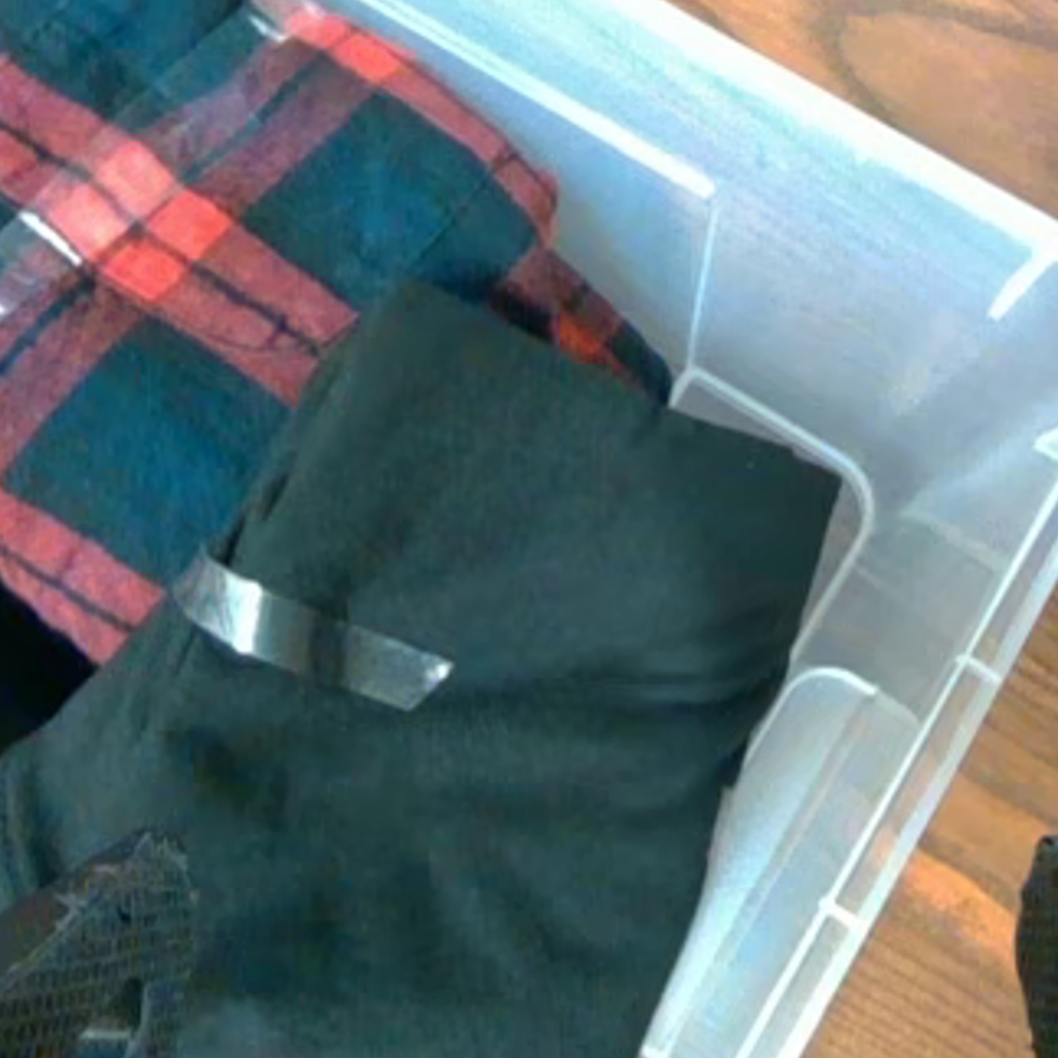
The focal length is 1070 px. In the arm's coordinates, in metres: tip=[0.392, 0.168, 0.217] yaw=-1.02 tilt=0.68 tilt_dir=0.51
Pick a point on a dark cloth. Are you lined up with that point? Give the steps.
Dark cloth: at (450, 850)
Spot straight below the gripper: (587, 861)
Gap right in the image ≈ -0.026 m
Gap up in the image ≈ 0.002 m
Image right, in the arm's axes = (cos(yaw), sin(yaw)) = (cos(-1.02), sin(-1.02)) = (0.523, -0.852)
Image up, in the arm's axes = (-sin(yaw), cos(yaw)) = (0.852, 0.523)
Move = gap right × image right + gap up × image up = -0.026 × (0.523, -0.852) + 0.002 × (0.852, 0.523) = (-0.012, 0.023) m
Goal = tip + move = (0.392, 0.168) + (-0.012, 0.023) = (0.380, 0.191) m
Length of the move = √((-0.012)² + 0.023²) = 0.026 m
Lined up (within 0.02 m)? 0.026 ≥ 0.02, so no
